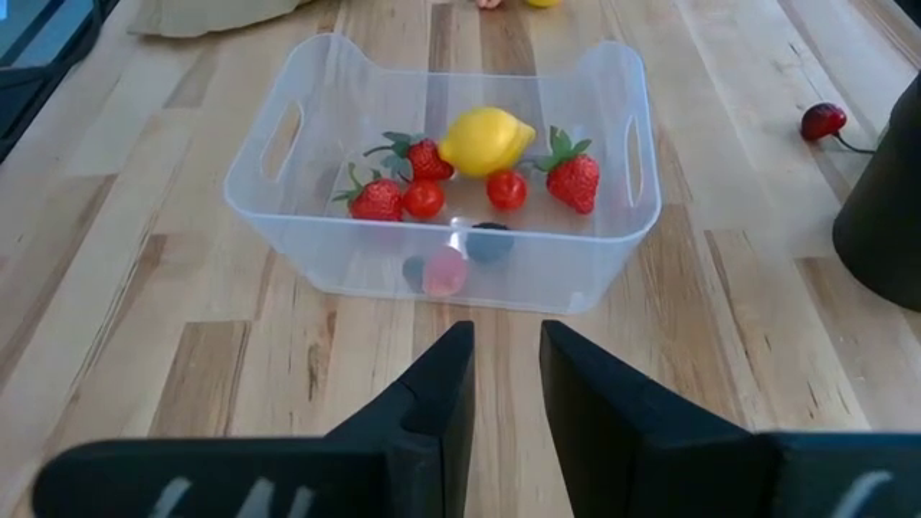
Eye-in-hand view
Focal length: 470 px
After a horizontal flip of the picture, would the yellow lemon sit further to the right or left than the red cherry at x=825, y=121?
Right.

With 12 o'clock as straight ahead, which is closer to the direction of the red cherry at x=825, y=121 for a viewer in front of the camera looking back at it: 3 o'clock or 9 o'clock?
9 o'clock.

